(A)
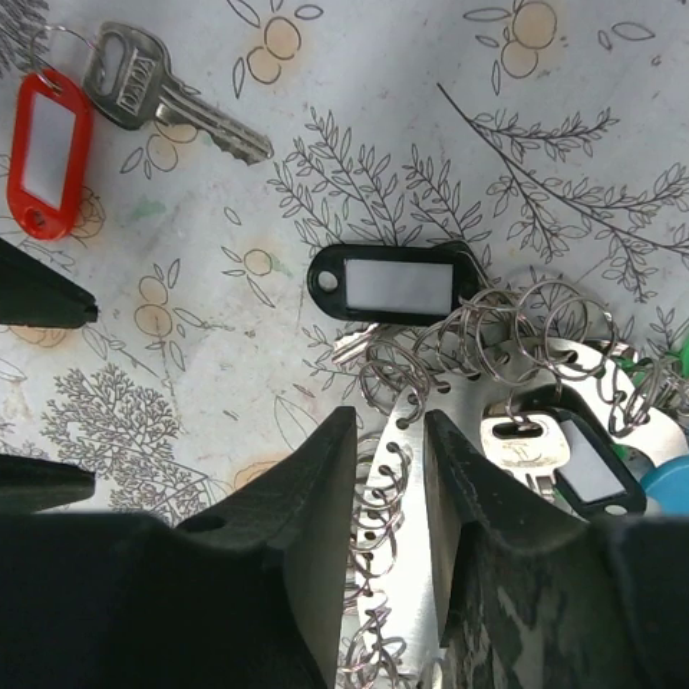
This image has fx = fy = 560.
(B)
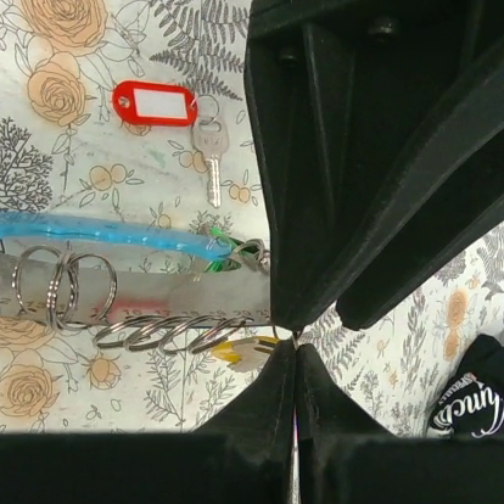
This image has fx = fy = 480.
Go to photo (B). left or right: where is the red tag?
Left
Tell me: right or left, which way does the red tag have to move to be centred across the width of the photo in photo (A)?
Right
